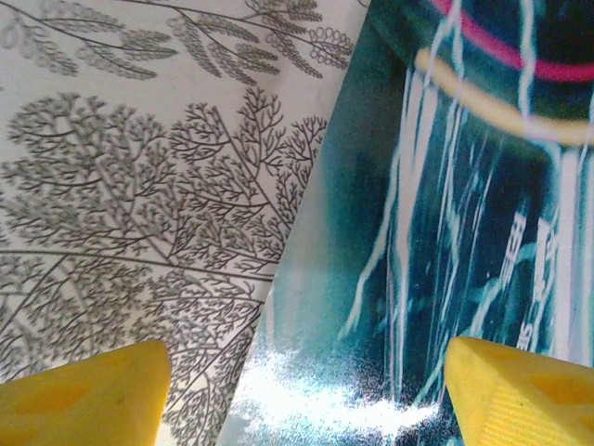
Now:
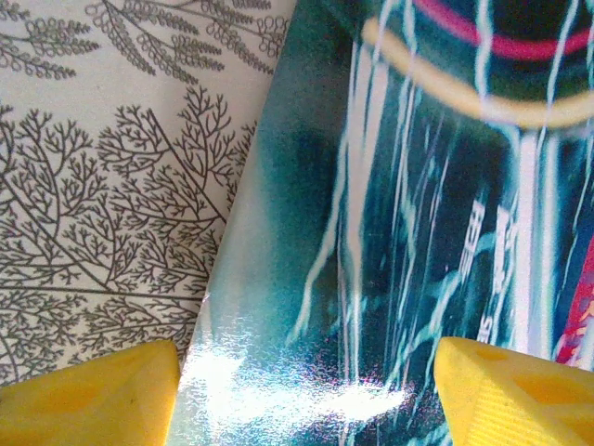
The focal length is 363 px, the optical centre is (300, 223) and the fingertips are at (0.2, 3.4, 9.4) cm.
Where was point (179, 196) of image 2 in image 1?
[235, 183]
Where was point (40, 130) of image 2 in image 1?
[125, 122]
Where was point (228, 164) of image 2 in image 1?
[279, 157]
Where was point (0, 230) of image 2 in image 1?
[88, 205]
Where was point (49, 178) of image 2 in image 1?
[129, 163]
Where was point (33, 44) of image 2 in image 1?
[126, 51]
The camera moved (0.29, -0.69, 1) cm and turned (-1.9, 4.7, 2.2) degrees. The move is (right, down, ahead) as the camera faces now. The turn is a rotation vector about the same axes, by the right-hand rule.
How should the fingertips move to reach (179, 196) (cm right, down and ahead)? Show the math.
In image 1: (235, 183)
Lens distortion: small
Without the rotation = (235, 183) rotated by (1.9, -4.7, -2.2) degrees = (202, 173)
Parallax in x = 202 - 179 = 23 px
Pixels from centre = 202 - 300 = -98 px
Depth = (focal length · move right - pixels from centre · move ahead) / parallax = (363 · 0.29 - (-98) · 1) / 23 = (105.27 - (-98)) / 23 = 203.27 / 23 = 8.8 cm
Right of the camera = (x - centre x) · depth / focal length = (179 - 300) · 8.8 / 363 = -2.9 cm
Down from the camera = (y - centre y) · depth / focal length = (196 - 223) · 8.8 / 363 = -0.7 cm
From the fingertips = (right, down, depth) - fingertips = (-2.9, -0.7, 8.8) - (0.2, 3.4, 9.4) = (-3.1, -4.1, -0.6) cm
Is that point where the fingertips would close? no
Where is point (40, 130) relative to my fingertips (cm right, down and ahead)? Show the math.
In image 1: (125, 122)
Lens distortion: small
Without the rotation = (125, 122) rotated by (1.9, -4.7, -2.2) degrees = (80, 112)
Parallax in x = 80 - 40 = 40 px
Pixels from centre = 80 - 300 = -220 px
Depth = (focal length · move right - pixels from centre · move ahead) / parallax = (363 · 0.29 - (-220) · 1) / 40 = (105.27 - (-220)) / 40 = 325.27 / 40 = 8.1 cm
Right of the camera = (x - centre x) · depth / focal length = (40 - 300) · 8.1 / 363 = -5.8 cm
Down from the camera = (y - centre y) · depth / focal length = (130 - 223) · 8.1 / 363 = -2.1 cm
From the fingertips = (right, down, depth) - fingertips = (-5.8, -2.1, 8.1) - (0.2, 3.4, 9.4) = (-6.0, -5.5, -1.3) cm
Is that point where the fingertips would close? no
